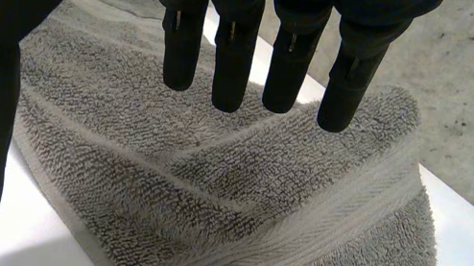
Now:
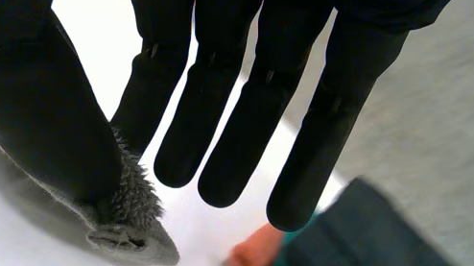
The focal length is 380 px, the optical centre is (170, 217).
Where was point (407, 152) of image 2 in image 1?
out of view
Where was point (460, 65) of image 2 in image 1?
out of view
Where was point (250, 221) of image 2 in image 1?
out of view
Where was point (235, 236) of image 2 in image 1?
out of view
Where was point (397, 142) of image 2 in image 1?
out of view
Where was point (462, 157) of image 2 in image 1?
out of view
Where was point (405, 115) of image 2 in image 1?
out of view
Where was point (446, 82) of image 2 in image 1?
out of view
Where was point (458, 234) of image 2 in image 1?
out of view
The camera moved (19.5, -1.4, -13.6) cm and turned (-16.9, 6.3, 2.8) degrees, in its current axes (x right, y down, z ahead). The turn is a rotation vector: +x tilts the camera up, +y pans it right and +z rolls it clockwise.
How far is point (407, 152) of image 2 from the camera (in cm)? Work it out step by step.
In image 1: out of view, so can't triangulate
Depth by eye ≈ 56.8 cm
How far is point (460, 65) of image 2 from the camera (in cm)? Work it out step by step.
In image 1: out of view, so can't triangulate
Depth by eye ≈ 47.0 cm
